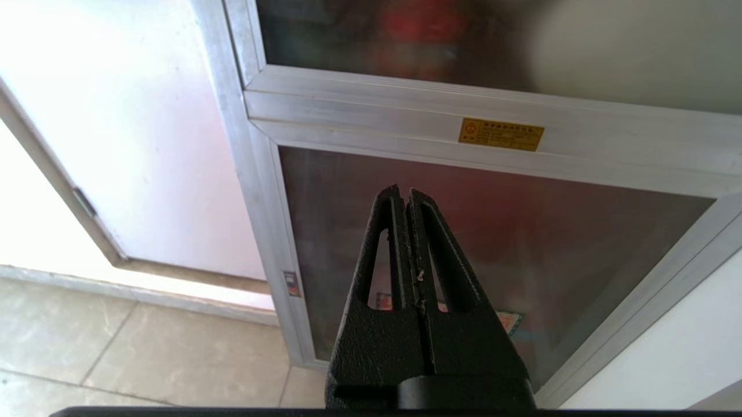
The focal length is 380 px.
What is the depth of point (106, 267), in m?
1.148
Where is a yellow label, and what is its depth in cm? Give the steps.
Location: (500, 133)
Edge pixels: (460, 129), (540, 139)
Size in pixels = sqrt((540 - 460)^2 + (139 - 129)^2) = 81 px
True size ≈ 8.5 cm
Depth = focal length * true size / size in pixels = 380 * 8.5 / 81 = 39.9 cm
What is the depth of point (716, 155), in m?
0.375
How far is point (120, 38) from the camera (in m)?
0.645
